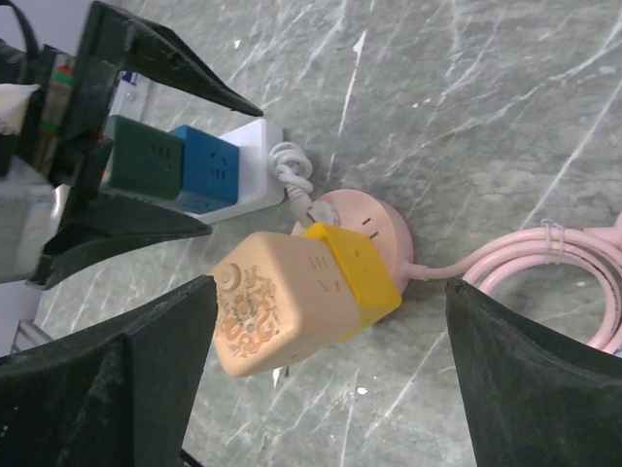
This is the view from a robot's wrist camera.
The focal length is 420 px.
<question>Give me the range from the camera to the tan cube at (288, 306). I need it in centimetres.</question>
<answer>approx. 18.9 cm</answer>
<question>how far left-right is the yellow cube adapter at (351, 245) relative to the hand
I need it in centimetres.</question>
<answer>0.9 cm right</answer>
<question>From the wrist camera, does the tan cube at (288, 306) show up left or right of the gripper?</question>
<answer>left</answer>
